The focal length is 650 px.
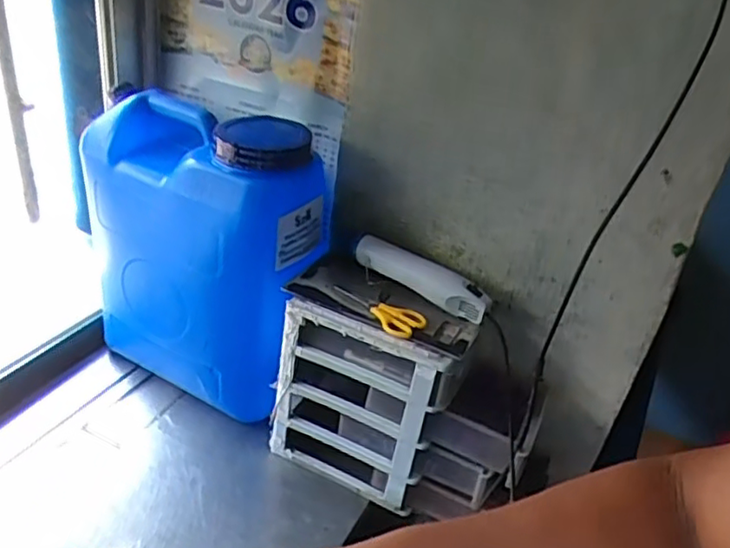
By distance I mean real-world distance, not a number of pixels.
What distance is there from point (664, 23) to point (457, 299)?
0.38 m

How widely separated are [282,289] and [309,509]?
307mm

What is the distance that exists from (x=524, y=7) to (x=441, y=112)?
0.607 ft

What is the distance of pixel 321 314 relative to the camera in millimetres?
806

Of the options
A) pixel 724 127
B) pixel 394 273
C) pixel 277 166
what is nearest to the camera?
pixel 724 127

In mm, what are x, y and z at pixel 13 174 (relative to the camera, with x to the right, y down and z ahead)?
(-793, -224, 1456)

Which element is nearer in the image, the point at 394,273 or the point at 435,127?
the point at 435,127

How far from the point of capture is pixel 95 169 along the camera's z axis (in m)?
0.92

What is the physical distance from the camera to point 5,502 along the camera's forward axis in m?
0.82

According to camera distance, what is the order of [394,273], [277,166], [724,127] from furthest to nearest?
[394,273] → [277,166] → [724,127]

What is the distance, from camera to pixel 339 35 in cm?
85.9

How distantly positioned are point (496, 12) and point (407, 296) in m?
0.37

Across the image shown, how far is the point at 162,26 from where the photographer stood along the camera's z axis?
38.60 inches

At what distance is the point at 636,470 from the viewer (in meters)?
0.38

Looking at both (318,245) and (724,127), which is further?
(318,245)

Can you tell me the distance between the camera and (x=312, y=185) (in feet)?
2.80

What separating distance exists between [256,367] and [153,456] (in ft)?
0.64

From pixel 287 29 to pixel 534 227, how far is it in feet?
1.43

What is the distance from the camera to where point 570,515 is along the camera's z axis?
1.258ft

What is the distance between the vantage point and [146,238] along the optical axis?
2.888 ft

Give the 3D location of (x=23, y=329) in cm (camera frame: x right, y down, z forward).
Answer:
(-82.9, 13.6, 156.9)

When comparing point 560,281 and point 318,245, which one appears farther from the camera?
point 318,245

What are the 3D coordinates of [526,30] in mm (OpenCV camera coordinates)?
(157, -236, 627)
